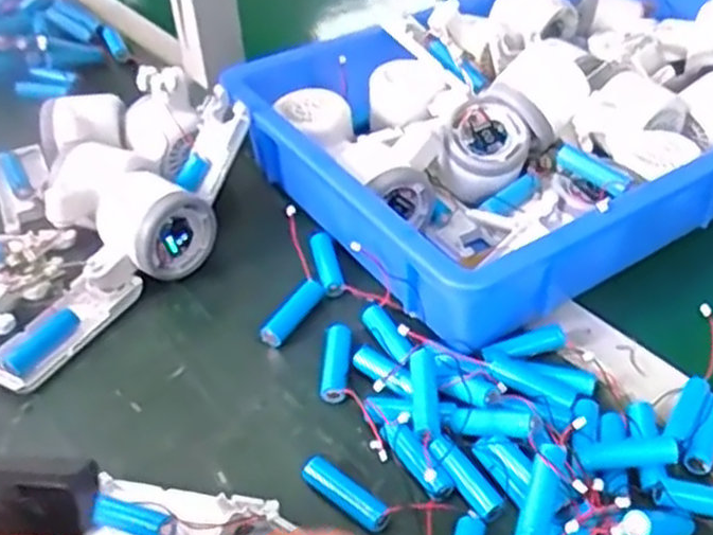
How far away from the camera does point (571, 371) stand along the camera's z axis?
17.73 inches

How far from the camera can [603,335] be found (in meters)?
0.477

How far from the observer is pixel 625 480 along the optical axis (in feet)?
1.287

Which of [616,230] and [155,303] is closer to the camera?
[616,230]

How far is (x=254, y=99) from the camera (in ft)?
1.943

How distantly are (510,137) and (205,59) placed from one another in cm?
31.4

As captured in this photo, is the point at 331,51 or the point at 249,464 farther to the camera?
the point at 331,51

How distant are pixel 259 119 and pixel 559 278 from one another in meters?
0.228

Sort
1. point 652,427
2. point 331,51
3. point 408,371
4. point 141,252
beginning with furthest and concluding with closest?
point 331,51
point 141,252
point 408,371
point 652,427

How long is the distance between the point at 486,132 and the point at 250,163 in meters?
0.205

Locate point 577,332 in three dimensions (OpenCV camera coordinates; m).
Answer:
(0.134, 0.039, 0.481)

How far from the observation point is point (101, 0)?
0.888 meters

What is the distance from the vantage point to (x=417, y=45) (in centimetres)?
60.8

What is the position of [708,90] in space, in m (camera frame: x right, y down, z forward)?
(0.252, -0.127, 0.574)

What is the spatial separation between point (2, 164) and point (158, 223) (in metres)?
0.194

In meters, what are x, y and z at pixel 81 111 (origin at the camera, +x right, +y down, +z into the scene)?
(-0.191, -0.108, 0.590)

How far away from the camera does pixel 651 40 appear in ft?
1.995

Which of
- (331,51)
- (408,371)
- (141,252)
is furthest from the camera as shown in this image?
(331,51)

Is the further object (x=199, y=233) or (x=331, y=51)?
(x=331, y=51)

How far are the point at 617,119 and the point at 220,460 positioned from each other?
1.149 feet

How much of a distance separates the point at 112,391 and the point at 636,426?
293mm

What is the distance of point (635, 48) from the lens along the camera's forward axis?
1.987 ft

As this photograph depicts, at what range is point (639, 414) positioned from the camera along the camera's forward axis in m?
0.413
